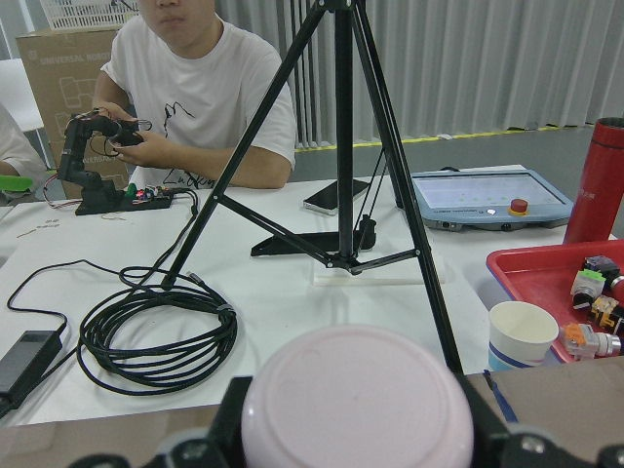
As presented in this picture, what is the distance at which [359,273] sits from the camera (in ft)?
2.289

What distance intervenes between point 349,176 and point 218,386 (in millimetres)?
326

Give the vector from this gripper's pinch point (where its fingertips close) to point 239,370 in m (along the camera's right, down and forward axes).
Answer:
(-0.107, 0.116, 0.420)

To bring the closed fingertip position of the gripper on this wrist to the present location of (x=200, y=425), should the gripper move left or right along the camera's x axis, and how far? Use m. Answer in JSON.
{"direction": "left", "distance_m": 0.116}

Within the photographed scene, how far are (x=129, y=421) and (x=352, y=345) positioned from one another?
373mm

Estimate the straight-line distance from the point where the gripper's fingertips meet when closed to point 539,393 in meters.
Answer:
0.354

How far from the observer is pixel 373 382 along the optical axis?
4.73 inches

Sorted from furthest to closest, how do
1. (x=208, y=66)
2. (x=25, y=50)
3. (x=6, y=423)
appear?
(x=25, y=50) → (x=208, y=66) → (x=6, y=423)

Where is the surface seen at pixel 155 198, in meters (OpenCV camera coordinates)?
(-0.349, -0.078, 0.998)

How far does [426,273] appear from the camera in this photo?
501 millimetres

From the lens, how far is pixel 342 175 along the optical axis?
63.5 centimetres

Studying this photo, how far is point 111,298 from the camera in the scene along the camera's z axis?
69.3 cm

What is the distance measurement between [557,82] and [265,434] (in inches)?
154.83

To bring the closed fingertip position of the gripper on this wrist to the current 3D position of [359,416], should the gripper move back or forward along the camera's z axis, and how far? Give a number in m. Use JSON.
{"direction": "back", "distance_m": 0.049}

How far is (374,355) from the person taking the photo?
129 mm

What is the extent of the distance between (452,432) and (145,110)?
4.232ft

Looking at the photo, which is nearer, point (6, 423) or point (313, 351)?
point (313, 351)

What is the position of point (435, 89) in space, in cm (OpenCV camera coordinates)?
(88.8, -106.1, 332.1)

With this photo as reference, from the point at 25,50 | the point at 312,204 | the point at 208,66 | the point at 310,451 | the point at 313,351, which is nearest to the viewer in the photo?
the point at 310,451

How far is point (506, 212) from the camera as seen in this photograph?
83.8 centimetres

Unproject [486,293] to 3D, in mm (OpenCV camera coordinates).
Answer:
(262, 91, 690)

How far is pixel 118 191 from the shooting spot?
3.337 feet

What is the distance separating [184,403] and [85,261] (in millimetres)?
405

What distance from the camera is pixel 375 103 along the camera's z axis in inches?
19.75

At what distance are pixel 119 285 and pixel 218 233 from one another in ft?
0.697

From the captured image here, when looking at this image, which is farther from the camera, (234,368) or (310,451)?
(234,368)
